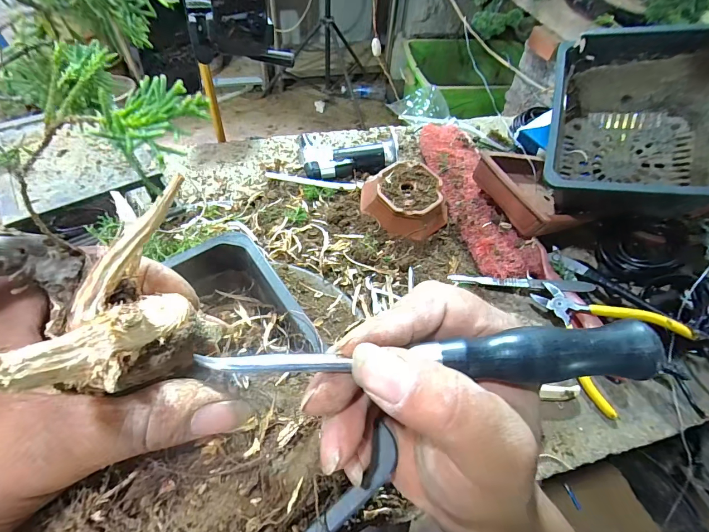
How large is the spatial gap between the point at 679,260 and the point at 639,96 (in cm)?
19.8

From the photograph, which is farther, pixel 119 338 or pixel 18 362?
pixel 119 338

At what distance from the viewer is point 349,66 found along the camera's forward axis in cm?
183.1

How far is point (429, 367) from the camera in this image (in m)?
0.13

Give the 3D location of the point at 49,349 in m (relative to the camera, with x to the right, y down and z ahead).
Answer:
(-0.090, 0.025, 0.107)

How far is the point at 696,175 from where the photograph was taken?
0.41 metres

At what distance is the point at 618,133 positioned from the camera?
1.516 feet

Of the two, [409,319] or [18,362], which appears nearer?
[18,362]

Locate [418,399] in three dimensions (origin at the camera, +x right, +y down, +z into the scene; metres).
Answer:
(0.022, 0.045, 0.123)

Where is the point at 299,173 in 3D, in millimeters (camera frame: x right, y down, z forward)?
(-74, -124, 491)

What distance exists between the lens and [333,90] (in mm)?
1818

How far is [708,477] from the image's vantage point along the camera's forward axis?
796 millimetres

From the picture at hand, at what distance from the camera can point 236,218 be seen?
0.42m

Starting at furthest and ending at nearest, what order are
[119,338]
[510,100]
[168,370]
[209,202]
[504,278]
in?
1. [510,100]
2. [209,202]
3. [504,278]
4. [168,370]
5. [119,338]

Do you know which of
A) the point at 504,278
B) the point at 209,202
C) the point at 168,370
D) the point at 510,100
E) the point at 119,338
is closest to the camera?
the point at 119,338

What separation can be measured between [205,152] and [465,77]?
1.52 metres

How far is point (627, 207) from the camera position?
411mm

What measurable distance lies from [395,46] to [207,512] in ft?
6.97

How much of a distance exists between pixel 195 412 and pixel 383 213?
31.9cm

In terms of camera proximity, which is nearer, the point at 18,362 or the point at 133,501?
the point at 18,362

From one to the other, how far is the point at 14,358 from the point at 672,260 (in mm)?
528

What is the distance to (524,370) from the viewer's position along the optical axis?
0.455ft

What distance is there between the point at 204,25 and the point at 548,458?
0.67m
